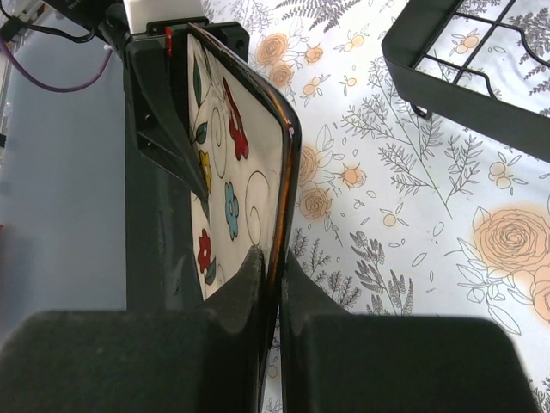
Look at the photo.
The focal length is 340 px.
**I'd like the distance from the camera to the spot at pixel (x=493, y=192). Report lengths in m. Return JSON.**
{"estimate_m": 0.220}

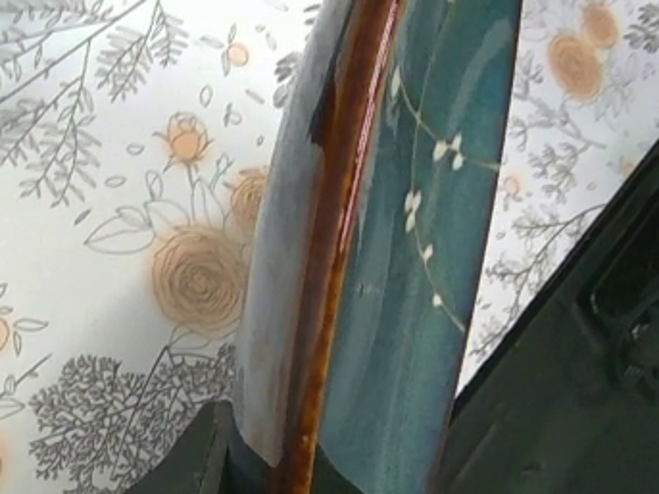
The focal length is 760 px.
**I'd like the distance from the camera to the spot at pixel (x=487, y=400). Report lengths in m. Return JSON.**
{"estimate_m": 0.332}

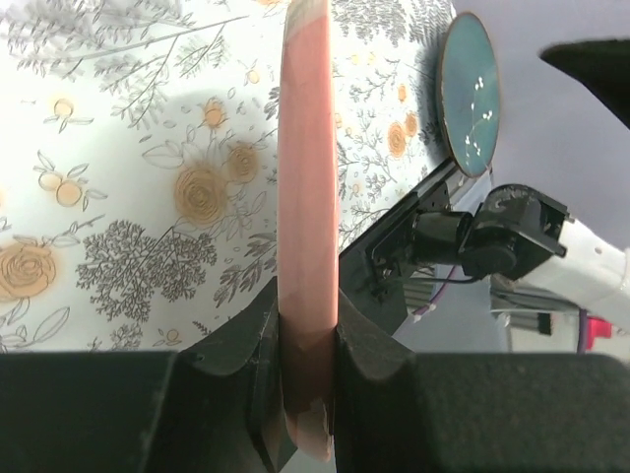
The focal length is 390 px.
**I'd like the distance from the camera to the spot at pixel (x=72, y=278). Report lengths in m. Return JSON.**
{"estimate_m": 0.197}

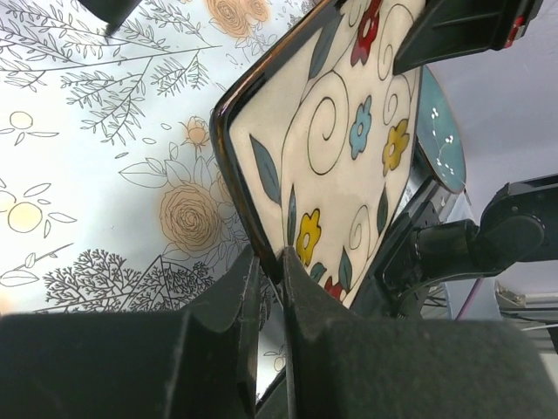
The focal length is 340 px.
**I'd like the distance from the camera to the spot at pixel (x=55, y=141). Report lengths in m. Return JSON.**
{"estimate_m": 0.150}

